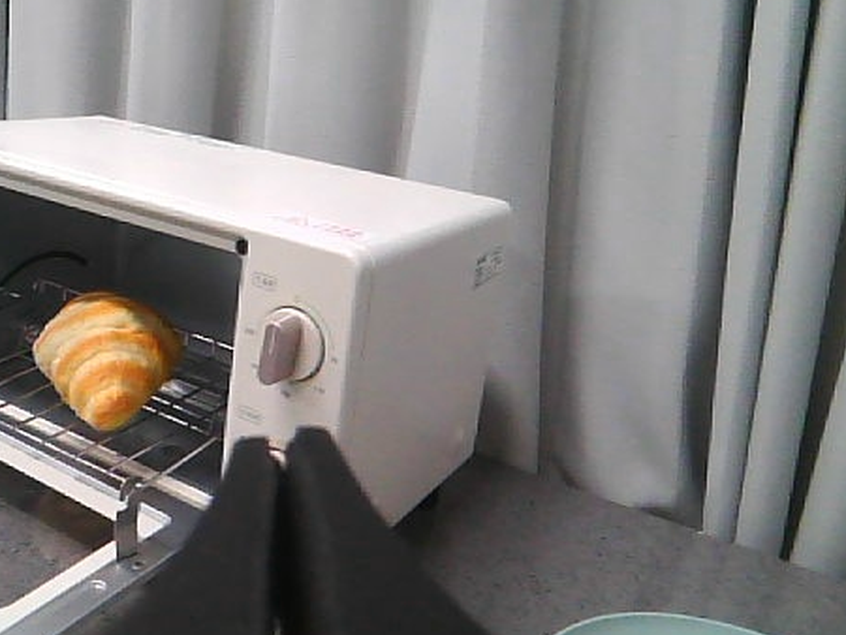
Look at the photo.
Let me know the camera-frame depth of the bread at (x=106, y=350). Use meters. That's 0.510 m.
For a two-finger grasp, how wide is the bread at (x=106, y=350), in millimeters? Approximately 73 mm.
